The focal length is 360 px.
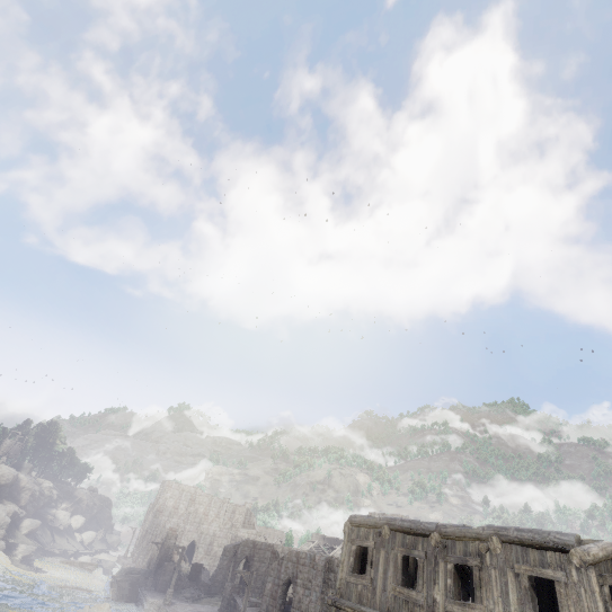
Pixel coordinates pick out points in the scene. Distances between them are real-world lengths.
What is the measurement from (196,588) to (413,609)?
1816 inches

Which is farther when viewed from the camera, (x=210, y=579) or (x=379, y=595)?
(x=210, y=579)

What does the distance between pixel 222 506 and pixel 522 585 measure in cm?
8052

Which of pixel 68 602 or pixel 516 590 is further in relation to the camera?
pixel 68 602

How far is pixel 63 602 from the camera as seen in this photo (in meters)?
39.7

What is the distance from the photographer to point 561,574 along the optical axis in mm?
9645

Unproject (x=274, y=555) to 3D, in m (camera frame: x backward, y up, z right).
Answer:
(-41.56, -28.36, -3.48)

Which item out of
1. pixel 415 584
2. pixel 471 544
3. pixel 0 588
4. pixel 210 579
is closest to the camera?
pixel 471 544

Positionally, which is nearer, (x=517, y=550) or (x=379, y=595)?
(x=517, y=550)

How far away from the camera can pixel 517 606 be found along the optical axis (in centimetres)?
1011

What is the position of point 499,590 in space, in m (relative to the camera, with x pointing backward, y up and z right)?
(-10.62, -8.33, 5.65)

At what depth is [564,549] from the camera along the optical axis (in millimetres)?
9876

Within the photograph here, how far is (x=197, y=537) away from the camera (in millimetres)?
66445

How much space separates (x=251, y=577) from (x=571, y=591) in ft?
83.5

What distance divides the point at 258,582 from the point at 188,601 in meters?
10.6

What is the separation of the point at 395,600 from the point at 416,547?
1.83m

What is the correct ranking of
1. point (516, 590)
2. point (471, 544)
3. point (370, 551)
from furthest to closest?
1. point (370, 551)
2. point (471, 544)
3. point (516, 590)

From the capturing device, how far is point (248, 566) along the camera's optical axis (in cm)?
5108

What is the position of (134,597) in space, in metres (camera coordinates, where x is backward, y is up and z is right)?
(-45.56, -35.98, -20.83)

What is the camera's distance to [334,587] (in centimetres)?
2792

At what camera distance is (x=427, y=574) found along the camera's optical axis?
12.4 m

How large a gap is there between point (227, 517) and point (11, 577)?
133ft

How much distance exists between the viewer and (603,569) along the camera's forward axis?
389 inches
